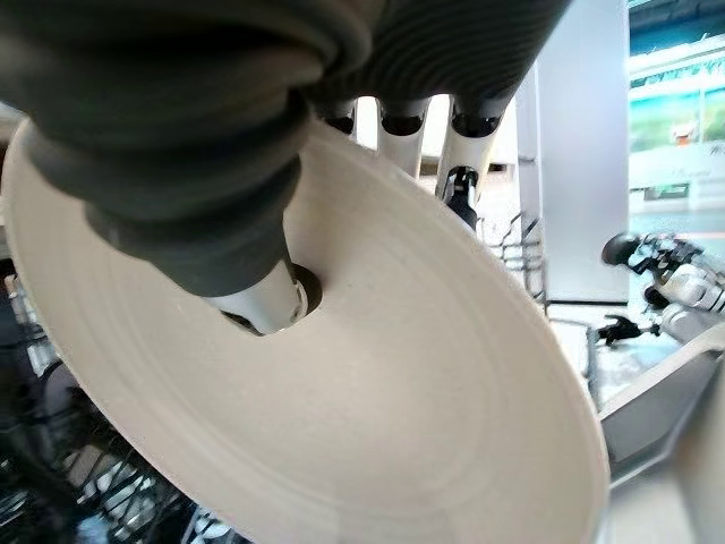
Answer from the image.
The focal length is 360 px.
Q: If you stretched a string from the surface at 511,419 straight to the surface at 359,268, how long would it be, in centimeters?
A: 6.1
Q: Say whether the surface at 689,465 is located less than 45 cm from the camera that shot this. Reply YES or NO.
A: YES
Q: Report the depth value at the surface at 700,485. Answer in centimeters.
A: 27.6
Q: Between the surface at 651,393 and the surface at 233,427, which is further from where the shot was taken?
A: surface at 651,393
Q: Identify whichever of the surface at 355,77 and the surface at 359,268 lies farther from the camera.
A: surface at 359,268
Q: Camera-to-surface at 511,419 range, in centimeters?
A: 10.1
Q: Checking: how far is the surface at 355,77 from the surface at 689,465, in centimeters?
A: 40.3
